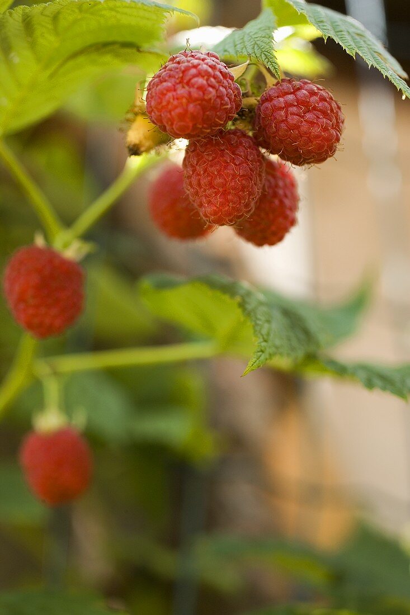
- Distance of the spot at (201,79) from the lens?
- Roughly 188 millimetres
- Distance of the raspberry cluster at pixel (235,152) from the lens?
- Roughly 198 millimetres
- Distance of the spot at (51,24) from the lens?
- Roughly 216 millimetres
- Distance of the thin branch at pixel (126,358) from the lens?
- Roughly 305 millimetres
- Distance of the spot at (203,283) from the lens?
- Roughly 257 millimetres
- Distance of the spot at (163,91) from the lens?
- Roughly 192 millimetres
